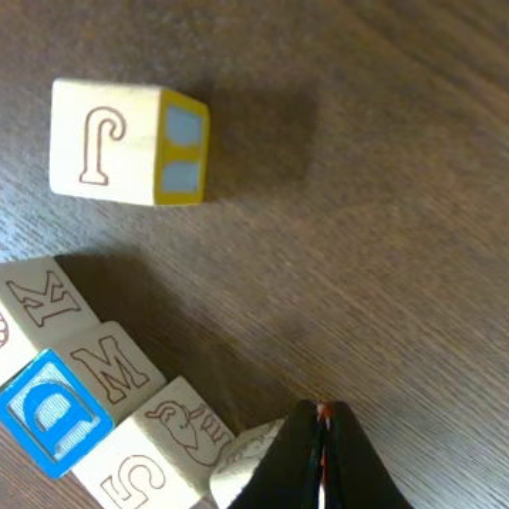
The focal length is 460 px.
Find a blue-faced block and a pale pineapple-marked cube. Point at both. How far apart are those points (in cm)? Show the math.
Blue-faced block: at (47, 410), depth ~ 13.1 cm
Pale pineapple-marked cube: at (16, 307), depth ~ 13.3 cm
Offset in the image plane ~ 3.1 cm
Depth offset = 13.3 - 13.1 = 0.2 cm
Straight-line distance = sqrt(offset in the image plane**2 + depth offset**2) = sqrt(3.1**2 + 0.2**2) = 3.1 cm
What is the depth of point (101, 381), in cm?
13.4
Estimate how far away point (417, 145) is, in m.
0.13
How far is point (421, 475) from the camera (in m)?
0.14
